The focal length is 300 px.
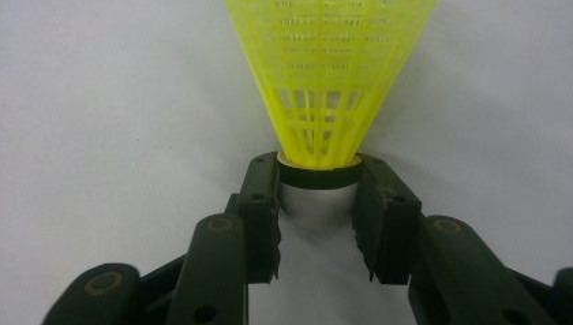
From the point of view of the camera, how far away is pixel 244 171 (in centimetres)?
11.5

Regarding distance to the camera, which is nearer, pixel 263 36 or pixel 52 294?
pixel 263 36

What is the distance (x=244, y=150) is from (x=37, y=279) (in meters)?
0.100

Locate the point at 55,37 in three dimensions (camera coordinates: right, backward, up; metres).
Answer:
(-0.091, -0.116, 0.049)

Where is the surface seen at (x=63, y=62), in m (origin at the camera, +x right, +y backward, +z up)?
(-0.088, -0.116, 0.040)

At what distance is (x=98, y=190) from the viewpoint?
0.117 meters

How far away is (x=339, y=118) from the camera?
7.6 cm

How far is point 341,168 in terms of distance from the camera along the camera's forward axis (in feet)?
0.268

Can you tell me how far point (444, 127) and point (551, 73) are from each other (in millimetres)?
43

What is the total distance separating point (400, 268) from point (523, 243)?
7.0cm

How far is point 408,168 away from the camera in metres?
0.112

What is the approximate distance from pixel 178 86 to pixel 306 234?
75 mm

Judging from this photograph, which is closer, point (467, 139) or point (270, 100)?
point (270, 100)

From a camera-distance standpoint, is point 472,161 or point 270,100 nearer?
point 270,100

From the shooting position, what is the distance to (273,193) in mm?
76

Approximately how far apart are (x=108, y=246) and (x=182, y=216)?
3.3 centimetres

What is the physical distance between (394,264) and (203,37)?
0.334ft

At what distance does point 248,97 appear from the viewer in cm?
11.3

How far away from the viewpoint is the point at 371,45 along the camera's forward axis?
70mm

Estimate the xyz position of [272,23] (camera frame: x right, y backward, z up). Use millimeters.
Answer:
(-3, -70, 33)

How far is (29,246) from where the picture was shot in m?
0.119
